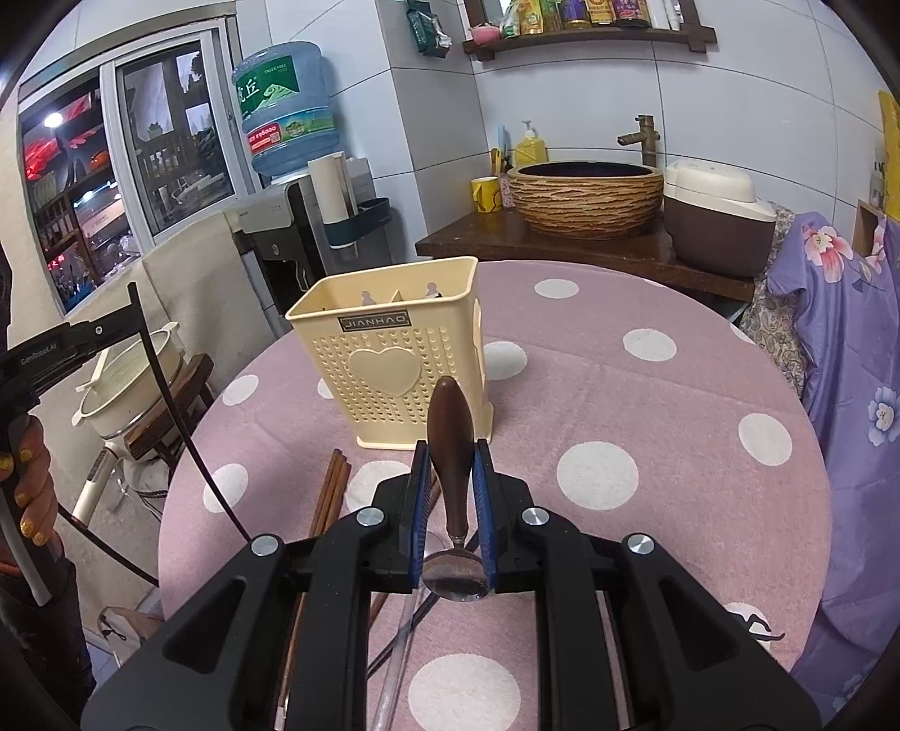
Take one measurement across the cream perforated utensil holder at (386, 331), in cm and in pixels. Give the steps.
Physical span ≈ 16.7 cm
Opposite edges: (379, 268), (402, 449)
Apparent span = √((402 − 379)² + (449 − 268)²) = 182 px
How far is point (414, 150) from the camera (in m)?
0.78
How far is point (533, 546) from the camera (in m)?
0.07
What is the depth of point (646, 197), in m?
0.57
